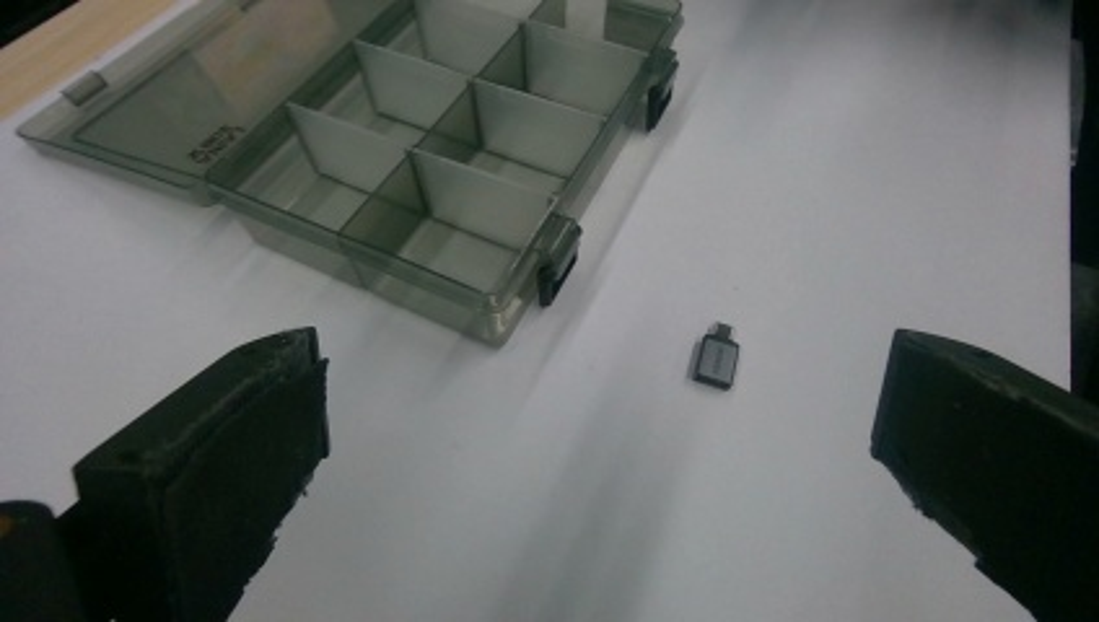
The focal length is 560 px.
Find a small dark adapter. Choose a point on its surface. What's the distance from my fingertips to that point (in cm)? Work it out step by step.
Where the fingertips would meet: pixel (597, 348), depth ≈ 11.4 cm
Small dark adapter: pixel (719, 351), depth ≈ 21.7 cm
Forward = object depth - fingertip depth = 21.7 - 11.4 = 10.3 cm
Right of the fingertips ≈ 5.6 cm
Down from the fingertips ≈ 0.8 cm
Straight-line distance = sqrt(forward^2 + right^2 + down^2) = sqrt(10.3^2 + 5.6^2 + 0.8^2) = 11.8 cm
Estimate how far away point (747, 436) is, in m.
0.21
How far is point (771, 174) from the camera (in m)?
0.28
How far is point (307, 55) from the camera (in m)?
0.32
